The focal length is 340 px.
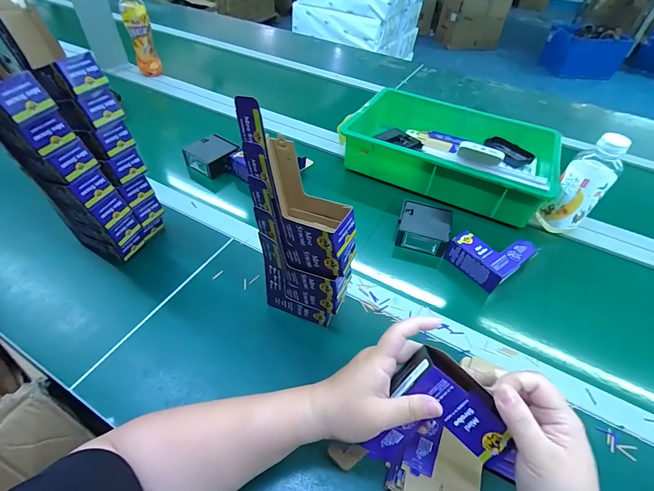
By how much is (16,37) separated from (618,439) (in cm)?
84.5

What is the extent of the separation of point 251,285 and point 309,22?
6.157 feet

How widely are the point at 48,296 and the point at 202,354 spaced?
0.864ft

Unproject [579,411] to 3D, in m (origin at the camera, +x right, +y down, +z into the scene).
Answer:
(0.315, 0.207, 0.418)

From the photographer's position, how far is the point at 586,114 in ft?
3.399

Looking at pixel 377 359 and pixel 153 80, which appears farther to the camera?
pixel 153 80

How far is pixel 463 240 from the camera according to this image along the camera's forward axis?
55.9 centimetres

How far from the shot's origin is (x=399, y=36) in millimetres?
1913

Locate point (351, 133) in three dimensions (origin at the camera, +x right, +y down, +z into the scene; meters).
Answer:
(0.051, -0.231, 0.692)

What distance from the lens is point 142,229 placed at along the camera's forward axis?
0.534 metres

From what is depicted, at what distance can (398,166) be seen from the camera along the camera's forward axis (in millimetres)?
669

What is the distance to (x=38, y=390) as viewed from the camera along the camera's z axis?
1.377 feet

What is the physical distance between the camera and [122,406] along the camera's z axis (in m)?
0.394

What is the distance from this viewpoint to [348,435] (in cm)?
29.7

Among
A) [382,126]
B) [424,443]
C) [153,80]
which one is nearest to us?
[424,443]

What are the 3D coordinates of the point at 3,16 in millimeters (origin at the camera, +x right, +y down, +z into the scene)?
(-358, -253, 371)

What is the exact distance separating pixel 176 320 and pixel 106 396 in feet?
0.380

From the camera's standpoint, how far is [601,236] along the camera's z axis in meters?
0.632

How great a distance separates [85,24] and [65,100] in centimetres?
80.8

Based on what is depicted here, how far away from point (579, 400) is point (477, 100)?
890mm

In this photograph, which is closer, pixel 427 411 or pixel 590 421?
pixel 427 411

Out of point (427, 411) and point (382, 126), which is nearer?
point (427, 411)

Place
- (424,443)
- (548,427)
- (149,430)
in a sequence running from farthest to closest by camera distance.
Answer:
(424,443) > (149,430) > (548,427)
